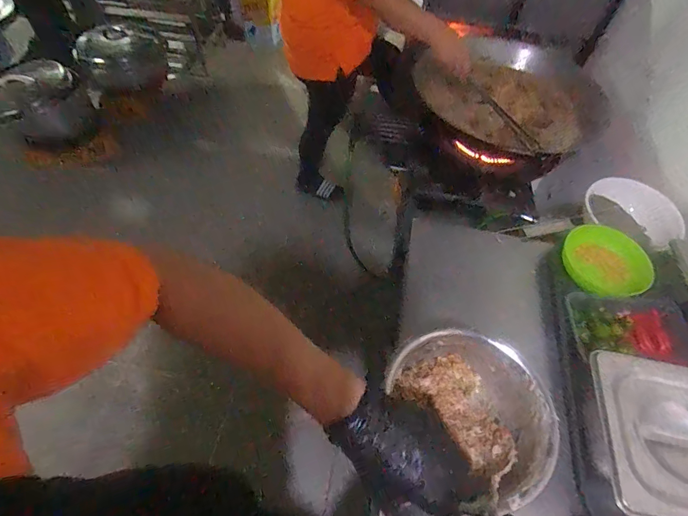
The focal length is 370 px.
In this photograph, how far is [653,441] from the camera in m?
0.410

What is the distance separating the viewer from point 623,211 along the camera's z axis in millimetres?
779

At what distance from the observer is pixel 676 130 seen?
115.5 centimetres

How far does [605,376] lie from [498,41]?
1.481m

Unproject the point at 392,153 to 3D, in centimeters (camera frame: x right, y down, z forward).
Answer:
(17.3, -36.6, 130.2)

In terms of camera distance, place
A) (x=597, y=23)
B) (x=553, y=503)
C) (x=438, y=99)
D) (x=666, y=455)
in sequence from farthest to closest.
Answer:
(x=597, y=23) → (x=438, y=99) → (x=553, y=503) → (x=666, y=455)

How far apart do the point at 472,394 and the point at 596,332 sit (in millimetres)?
213

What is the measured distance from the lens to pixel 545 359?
1.907 feet

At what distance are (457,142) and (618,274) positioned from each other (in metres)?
0.737

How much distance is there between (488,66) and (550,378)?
1.353 m

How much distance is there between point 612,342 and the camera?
1.722 feet

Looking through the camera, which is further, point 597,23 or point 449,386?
point 597,23

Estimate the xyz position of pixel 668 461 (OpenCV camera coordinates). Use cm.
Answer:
(35.1, 22.0, 39.9)

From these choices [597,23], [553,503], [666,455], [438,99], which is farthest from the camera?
[597,23]

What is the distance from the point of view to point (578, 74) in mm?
1467

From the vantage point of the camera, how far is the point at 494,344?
1.499 ft

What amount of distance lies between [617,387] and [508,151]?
36.34 inches

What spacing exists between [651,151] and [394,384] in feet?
4.024

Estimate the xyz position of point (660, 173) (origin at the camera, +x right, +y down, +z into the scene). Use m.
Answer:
(0.986, -0.264, 1.151)

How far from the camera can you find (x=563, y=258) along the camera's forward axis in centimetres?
61.7

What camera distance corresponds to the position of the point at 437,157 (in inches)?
50.27

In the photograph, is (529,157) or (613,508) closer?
(613,508)

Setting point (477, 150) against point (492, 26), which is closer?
point (477, 150)
